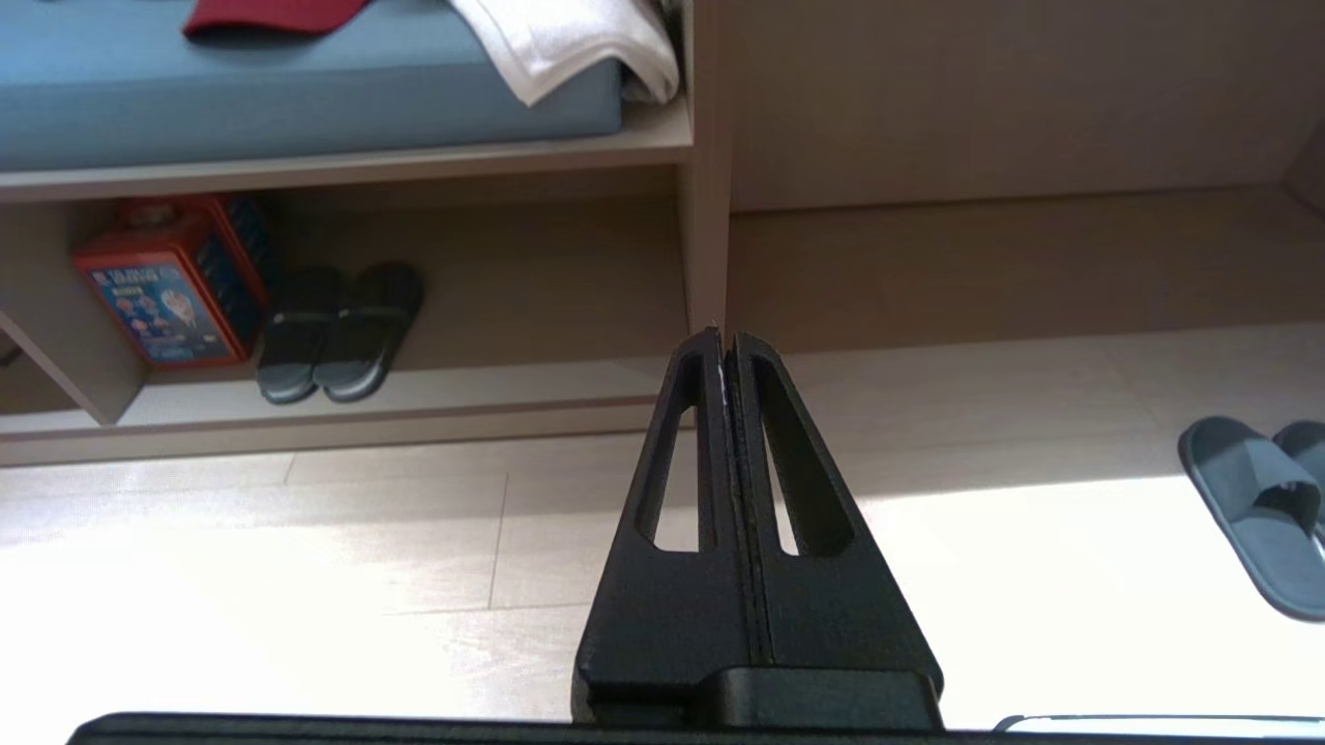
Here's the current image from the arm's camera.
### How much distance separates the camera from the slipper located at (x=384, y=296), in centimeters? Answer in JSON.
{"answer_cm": 101.2}

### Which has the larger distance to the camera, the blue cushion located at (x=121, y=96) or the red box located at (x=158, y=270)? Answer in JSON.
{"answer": "red box"}

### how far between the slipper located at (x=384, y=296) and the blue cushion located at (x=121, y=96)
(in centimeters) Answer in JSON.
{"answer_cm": 42.6}

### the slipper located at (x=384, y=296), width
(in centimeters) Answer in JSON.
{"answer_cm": 10.3}

